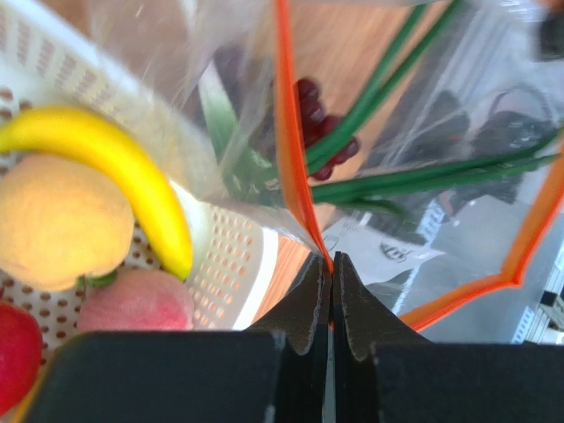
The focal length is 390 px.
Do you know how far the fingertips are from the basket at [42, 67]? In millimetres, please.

223 millimetres, roughly.

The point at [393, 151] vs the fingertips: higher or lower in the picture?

The point at [393, 151] is higher in the picture.

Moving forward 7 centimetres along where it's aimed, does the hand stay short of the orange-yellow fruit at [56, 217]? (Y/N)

N

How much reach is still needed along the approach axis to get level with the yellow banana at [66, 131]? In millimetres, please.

Still 113 millimetres.

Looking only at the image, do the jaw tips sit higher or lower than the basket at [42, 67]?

The jaw tips are lower in the image.

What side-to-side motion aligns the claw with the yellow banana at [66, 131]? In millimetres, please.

About 171 millimetres to the left, I think.

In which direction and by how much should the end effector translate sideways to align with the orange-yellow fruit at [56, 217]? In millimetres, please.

For the orange-yellow fruit at [56, 217]: 157 millimetres to the left.

